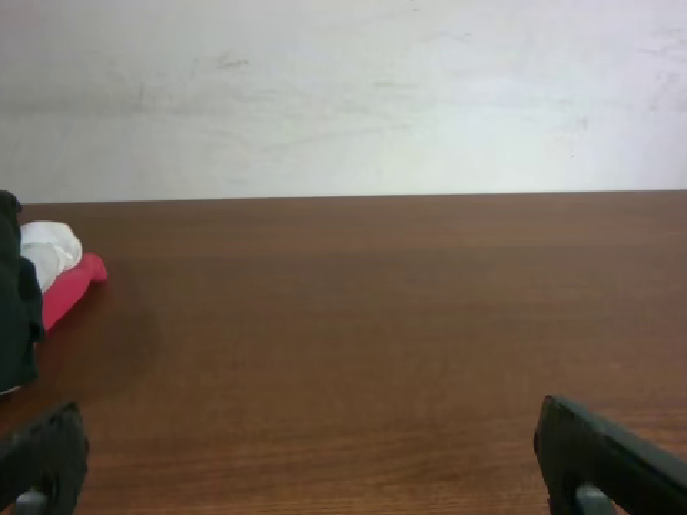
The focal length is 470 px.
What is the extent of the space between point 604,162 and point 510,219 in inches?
7.44

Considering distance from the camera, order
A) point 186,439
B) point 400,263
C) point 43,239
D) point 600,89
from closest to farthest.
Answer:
point 186,439 → point 43,239 → point 400,263 → point 600,89

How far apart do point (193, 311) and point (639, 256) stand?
465 mm

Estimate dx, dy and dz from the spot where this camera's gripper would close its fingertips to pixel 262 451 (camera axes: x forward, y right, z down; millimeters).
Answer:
(187, -43, 85)

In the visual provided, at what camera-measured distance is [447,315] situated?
0.409 meters

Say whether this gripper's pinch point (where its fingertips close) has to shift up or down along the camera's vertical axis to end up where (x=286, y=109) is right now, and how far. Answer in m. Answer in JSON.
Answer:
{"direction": "up", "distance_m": 0.216}

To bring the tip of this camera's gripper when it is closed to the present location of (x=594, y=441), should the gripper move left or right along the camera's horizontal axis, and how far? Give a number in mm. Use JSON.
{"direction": "right", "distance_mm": 48}

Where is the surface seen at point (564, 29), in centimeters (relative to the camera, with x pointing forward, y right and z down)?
(56.2, 26.1, -27.0)

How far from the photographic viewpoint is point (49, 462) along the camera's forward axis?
0.079 m

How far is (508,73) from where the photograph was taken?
1.898 ft

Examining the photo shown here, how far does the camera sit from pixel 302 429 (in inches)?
11.69

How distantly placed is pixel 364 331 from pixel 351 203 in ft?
0.840

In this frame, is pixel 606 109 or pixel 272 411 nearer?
pixel 272 411

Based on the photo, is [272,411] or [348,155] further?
[348,155]

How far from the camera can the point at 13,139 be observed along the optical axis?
0.544 metres

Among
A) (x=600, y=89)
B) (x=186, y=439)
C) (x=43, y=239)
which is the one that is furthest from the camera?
(x=600, y=89)

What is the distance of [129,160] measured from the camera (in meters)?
0.574

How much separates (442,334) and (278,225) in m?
0.246

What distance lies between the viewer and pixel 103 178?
58.1 cm

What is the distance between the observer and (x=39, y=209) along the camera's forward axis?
0.566 metres

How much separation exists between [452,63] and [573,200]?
0.247 metres

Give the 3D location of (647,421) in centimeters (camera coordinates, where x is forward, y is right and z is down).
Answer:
(31.8, 20.1, 10.9)

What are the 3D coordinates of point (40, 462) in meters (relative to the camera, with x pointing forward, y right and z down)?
(0.076, -0.052, 0.035)

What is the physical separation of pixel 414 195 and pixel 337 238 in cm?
16.8

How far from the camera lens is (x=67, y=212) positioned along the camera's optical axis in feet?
1.838

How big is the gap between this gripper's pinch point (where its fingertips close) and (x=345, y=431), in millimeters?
217
